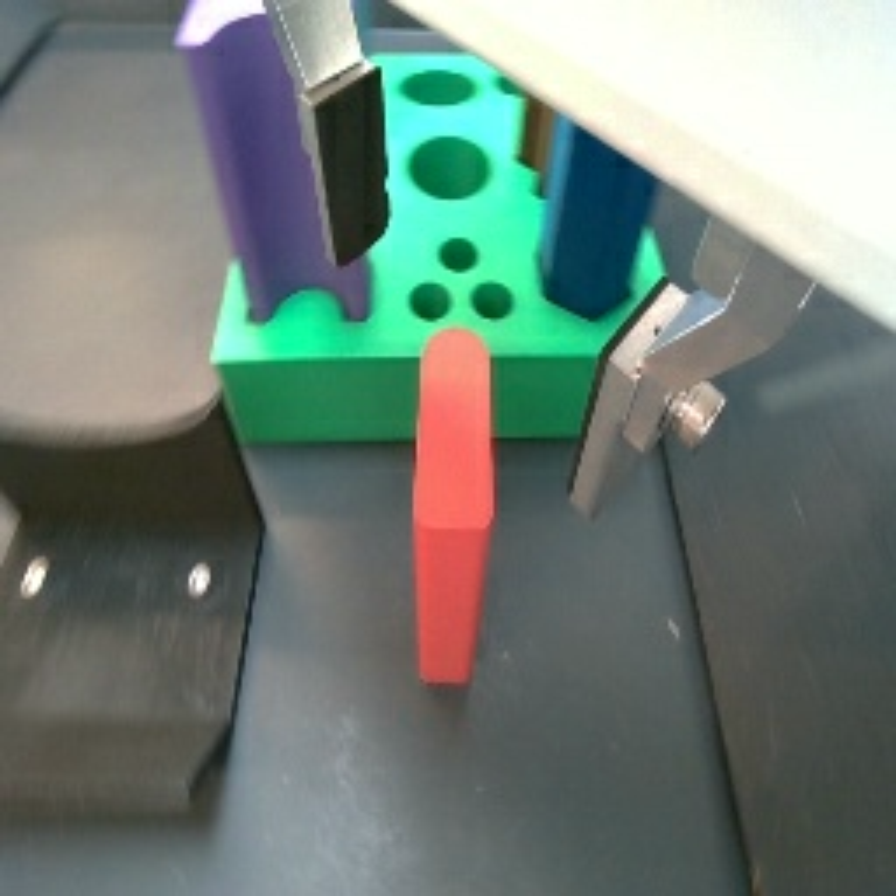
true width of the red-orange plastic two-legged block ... 23mm.
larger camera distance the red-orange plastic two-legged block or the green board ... The green board.
